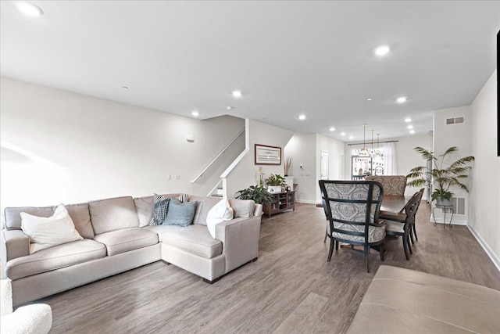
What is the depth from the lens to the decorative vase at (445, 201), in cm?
468.4
